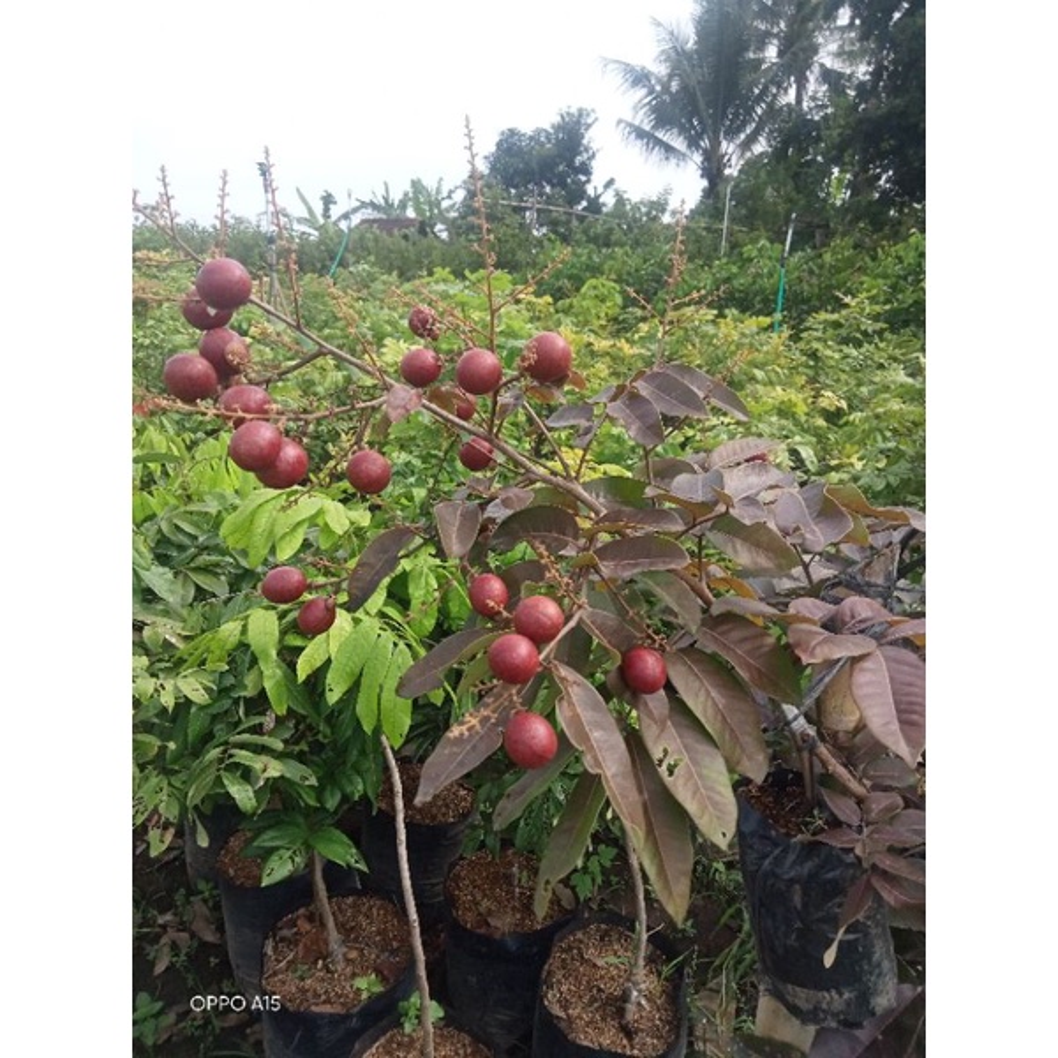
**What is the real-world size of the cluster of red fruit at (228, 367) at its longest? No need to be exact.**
around 136 mm

